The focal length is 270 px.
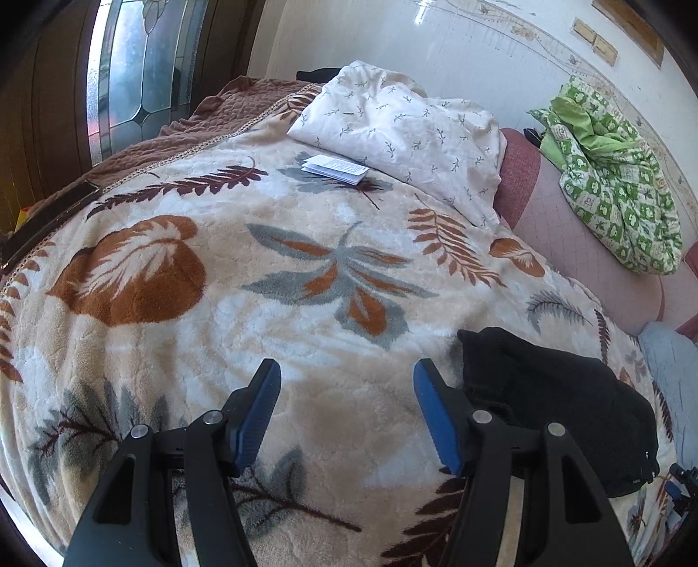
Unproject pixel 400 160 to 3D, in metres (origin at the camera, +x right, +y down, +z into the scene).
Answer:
(0.082, -0.206, 0.374)

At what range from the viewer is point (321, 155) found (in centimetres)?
37.0

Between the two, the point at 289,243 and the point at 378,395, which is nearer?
the point at 378,395

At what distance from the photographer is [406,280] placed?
24.7cm

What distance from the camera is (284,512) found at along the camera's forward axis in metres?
0.095

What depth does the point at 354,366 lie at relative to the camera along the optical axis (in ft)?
0.488

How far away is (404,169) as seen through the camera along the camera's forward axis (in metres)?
0.379

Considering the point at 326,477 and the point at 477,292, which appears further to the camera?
the point at 477,292

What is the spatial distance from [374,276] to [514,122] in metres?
0.752

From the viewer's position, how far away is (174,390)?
0.384ft

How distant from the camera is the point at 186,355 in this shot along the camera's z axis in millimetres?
132

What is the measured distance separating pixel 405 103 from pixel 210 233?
40.7 centimetres

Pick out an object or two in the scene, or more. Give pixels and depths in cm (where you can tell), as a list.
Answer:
- leaf-patterned blanket (218, 305): 16.1 cm
- white leaf-print pillow (402, 127): 37.1 cm
- black pants (559, 401)
- stained-glass window (140, 74)
- small paper booklet (334, 168): 34.3 cm
- green patterned cloth (611, 175)

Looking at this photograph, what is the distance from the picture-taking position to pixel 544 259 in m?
0.459

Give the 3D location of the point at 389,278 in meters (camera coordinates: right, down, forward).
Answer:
(0.037, -0.013, 0.238)

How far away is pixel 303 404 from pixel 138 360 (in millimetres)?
97

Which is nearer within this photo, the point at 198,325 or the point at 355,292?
the point at 198,325

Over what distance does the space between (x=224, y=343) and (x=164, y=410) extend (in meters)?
0.056
